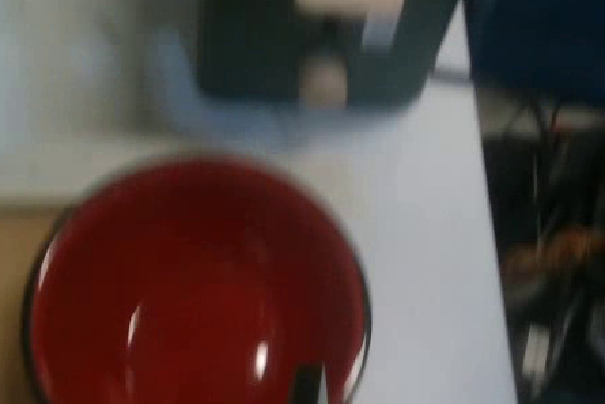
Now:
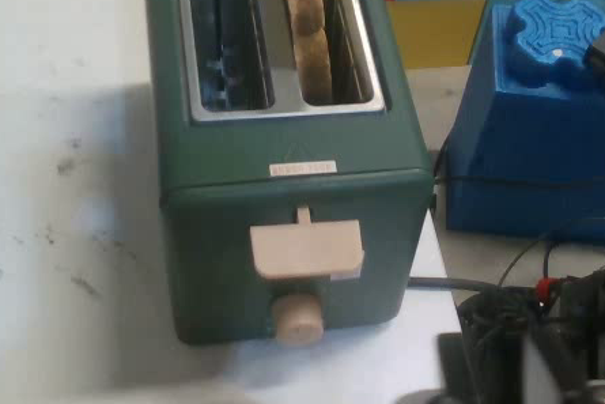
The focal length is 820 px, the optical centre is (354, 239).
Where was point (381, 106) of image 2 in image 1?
out of view
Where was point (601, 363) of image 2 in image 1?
[598, 211]
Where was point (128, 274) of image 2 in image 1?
[151, 22]
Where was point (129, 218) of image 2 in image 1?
out of view
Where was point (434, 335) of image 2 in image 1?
[450, 126]
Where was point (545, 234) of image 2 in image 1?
[557, 89]
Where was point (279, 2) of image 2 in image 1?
out of view
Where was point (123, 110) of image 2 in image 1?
out of view
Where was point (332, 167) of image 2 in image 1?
out of view
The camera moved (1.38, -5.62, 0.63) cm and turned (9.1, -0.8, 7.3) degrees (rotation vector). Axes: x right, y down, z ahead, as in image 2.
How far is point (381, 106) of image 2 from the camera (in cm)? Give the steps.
Match in image 1: out of view, so can't triangulate
Estimated depth: about 39.7 cm
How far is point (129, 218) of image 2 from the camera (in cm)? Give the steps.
Match in image 1: out of view, so can't triangulate
Estimated depth: about 53.7 cm
